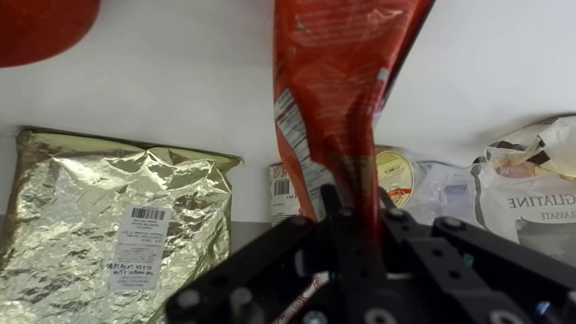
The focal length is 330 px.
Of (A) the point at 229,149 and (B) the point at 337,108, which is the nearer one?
(B) the point at 337,108

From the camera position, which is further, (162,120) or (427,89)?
(162,120)

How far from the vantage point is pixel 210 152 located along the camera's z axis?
471 millimetres

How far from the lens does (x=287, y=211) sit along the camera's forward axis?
1.646 feet

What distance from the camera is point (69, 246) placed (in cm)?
38.9

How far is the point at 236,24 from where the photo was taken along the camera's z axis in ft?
0.575

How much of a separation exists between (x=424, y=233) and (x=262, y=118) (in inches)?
9.08

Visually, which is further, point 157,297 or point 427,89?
point 157,297

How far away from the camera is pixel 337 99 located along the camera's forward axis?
140mm

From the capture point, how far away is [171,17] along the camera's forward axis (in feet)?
0.557

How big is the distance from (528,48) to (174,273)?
44.8cm

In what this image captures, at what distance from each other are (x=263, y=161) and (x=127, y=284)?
0.816 feet

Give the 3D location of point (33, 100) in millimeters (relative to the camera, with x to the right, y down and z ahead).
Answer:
(-219, -54, 284)

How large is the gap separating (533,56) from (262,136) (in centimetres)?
25.9

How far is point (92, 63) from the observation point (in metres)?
0.218

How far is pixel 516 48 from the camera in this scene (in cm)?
19.6

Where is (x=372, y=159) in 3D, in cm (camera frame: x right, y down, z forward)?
(3.5, -0.2, 13.7)

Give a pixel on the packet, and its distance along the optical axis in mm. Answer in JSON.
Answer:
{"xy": [335, 76], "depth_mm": 139}
